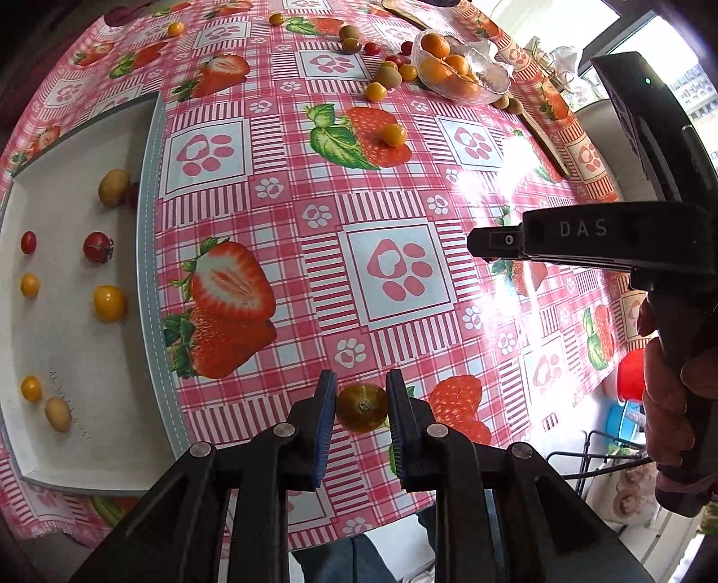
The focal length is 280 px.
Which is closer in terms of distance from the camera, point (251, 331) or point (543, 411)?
point (251, 331)

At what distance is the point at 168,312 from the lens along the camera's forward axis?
5.79 inches

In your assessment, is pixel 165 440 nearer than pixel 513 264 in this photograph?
Yes

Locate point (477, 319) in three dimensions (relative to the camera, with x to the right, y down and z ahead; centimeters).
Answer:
(9.0, 1.0, 20.3)

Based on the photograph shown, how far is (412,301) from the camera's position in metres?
0.191

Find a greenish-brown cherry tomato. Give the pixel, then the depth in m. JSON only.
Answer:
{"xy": [361, 407], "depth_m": 0.112}

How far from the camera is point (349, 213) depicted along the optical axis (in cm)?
18.9

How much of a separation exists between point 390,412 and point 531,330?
0.610 feet

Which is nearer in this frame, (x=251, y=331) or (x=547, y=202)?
(x=251, y=331)

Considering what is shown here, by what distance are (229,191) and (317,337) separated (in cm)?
12.1

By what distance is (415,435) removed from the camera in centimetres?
7.9

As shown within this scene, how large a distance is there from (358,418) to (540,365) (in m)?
0.197

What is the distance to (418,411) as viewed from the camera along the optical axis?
91 millimetres

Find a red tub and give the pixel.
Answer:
(631,375)

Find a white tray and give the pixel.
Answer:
[90,337]

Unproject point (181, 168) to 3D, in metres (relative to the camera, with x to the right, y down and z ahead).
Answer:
(-0.138, -0.105, 0.160)

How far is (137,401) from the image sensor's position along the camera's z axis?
0.421ft

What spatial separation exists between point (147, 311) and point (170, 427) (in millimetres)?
65

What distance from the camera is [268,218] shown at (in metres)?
0.174

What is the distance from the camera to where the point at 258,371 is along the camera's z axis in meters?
0.158
